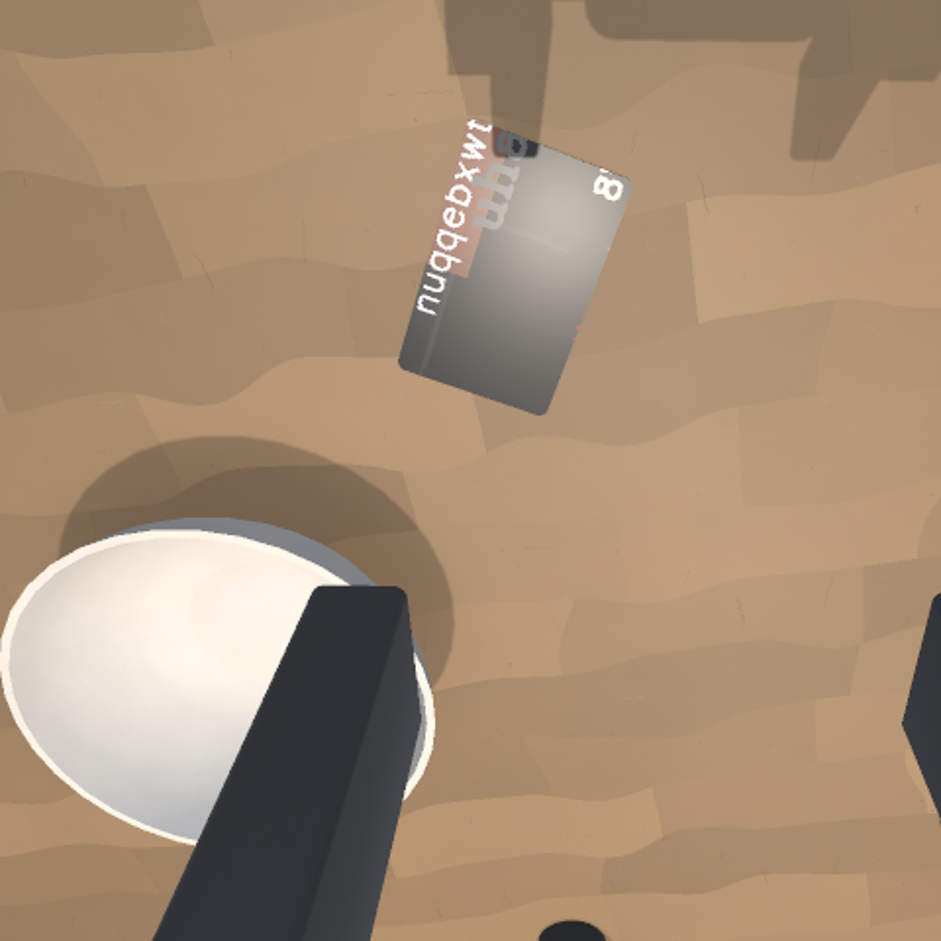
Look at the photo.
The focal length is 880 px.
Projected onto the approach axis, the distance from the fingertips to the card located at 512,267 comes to 19 centimetres.
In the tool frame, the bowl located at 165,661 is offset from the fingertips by 18 centimetres left, 16 centimetres down and 18 centimetres forward.
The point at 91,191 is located 26 centimetres from the end effector's fingertips.
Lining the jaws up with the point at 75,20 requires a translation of 16 centimetres left and 7 centimetres up.
